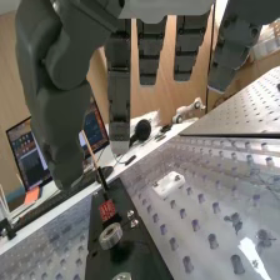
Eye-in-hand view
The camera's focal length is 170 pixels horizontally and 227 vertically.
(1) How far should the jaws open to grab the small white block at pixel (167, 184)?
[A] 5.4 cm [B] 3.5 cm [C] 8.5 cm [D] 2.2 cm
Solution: [D] 2.2 cm
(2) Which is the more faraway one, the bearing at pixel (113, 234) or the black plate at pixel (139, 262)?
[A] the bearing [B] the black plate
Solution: [A] the bearing
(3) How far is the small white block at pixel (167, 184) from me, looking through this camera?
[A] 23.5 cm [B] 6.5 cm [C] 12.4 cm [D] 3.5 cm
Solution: [A] 23.5 cm
